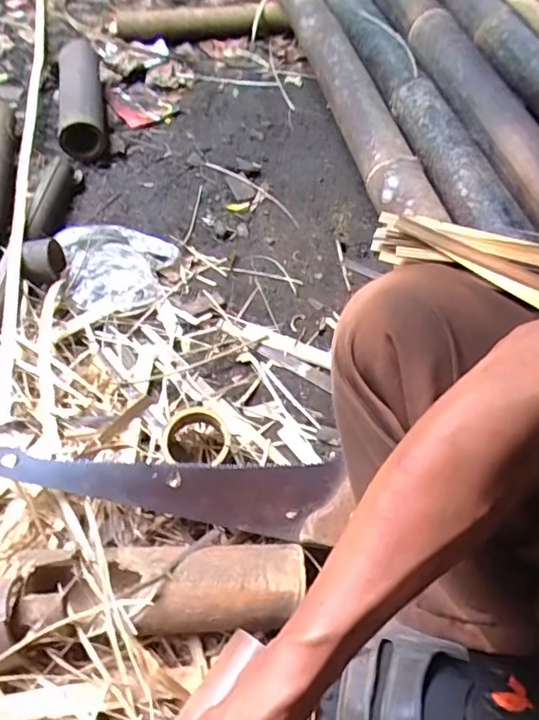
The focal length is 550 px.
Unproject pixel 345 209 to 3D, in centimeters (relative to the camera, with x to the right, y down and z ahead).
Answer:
(13.8, -27.2, 98.4)

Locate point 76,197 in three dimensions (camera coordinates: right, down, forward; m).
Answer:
(-0.355, -0.298, 1.004)

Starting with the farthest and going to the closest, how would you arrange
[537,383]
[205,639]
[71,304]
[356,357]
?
[71,304] → [205,639] → [356,357] → [537,383]

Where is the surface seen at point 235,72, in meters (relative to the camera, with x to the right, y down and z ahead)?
(-0.080, -0.671, 1.272)

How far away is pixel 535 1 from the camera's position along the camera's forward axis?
1.112 m

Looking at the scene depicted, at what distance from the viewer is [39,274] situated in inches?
33.10

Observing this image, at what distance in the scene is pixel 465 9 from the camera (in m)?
1.047

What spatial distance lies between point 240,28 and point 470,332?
1238 mm

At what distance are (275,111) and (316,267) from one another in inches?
18.39

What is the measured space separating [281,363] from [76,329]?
12.07 inches

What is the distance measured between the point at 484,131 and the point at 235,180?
436 millimetres

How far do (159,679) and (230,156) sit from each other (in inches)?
35.03

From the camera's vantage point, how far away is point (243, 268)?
2.940 ft

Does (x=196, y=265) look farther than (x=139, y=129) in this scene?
No

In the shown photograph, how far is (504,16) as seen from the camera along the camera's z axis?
1.046 metres

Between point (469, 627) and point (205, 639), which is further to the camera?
point (205, 639)

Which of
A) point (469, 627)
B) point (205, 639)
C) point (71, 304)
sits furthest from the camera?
point (71, 304)

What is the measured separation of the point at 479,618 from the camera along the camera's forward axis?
41.7 centimetres

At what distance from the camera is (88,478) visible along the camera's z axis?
0.591m

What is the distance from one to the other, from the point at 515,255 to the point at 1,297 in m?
0.708

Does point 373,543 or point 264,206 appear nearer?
point 373,543

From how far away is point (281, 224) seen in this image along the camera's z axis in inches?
37.99

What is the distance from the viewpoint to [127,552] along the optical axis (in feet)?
1.885
